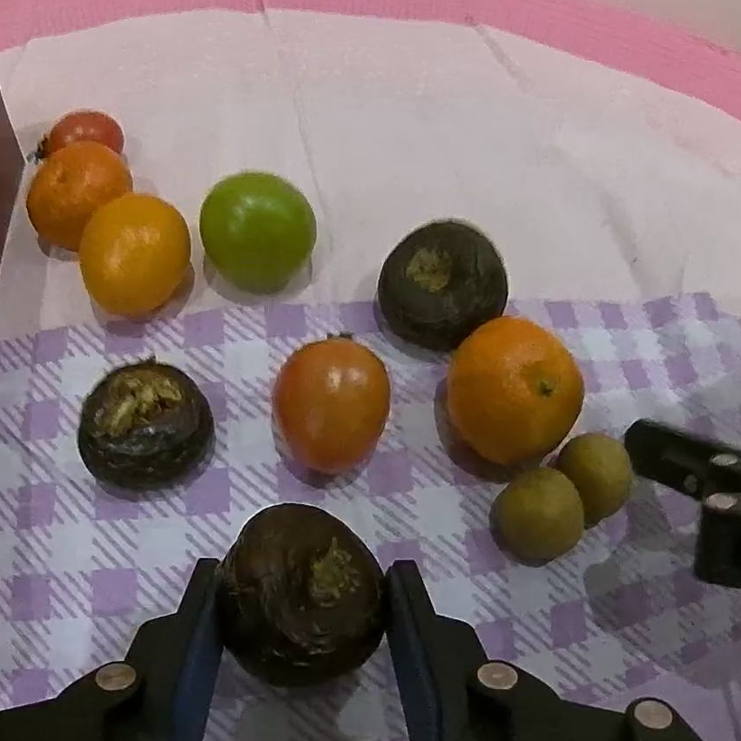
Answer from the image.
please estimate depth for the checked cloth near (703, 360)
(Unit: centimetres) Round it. It's 17 centimetres away.
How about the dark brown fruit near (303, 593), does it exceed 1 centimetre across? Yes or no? yes
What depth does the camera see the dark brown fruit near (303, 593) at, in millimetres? Looks like 104 millimetres.
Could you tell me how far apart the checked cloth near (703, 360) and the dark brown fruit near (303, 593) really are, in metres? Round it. That's roughly 0.18 metres.
